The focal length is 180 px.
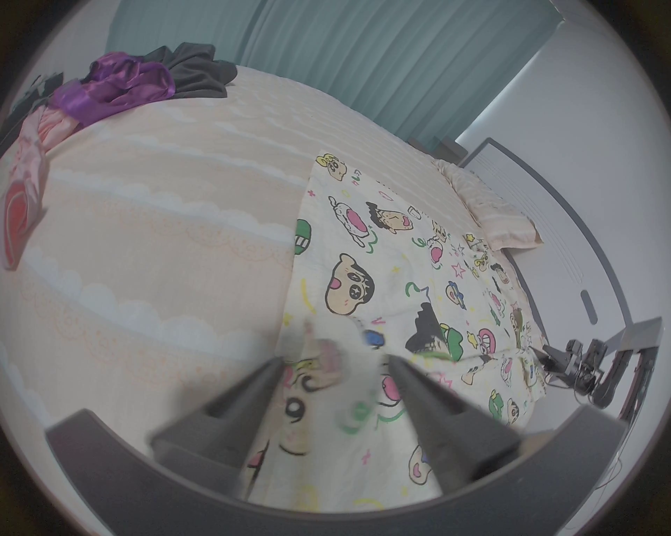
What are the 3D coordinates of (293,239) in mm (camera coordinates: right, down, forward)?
(-30, -21, 128)

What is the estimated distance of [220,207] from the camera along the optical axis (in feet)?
0.368

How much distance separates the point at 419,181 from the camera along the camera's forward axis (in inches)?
17.54

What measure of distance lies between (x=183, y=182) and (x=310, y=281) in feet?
0.416

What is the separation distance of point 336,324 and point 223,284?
0.069 m

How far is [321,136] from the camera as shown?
0.282 metres

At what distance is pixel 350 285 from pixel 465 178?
106.3cm

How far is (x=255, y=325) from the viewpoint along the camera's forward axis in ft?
0.288

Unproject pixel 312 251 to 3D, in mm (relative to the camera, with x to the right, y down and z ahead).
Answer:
(-16, -12, 128)

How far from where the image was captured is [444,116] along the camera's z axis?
1076 mm

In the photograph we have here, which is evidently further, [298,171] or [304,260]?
[298,171]

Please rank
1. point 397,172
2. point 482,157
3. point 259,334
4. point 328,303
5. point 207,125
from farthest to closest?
point 482,157 > point 397,172 > point 207,125 > point 328,303 > point 259,334

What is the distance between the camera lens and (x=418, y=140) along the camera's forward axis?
130.4cm

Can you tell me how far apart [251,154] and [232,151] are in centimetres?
2.0

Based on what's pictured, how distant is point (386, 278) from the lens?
0.150 m

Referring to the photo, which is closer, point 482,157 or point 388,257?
point 388,257

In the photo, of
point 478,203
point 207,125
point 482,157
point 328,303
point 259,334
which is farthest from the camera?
point 482,157

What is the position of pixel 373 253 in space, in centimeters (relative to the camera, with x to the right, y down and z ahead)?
(3.5, -1.4, 16.3)

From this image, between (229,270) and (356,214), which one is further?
(356,214)

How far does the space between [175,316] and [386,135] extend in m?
0.984

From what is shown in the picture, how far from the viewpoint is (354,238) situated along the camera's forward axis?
0.534 feet

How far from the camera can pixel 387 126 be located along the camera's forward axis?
3.855ft

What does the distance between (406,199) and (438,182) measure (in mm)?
504
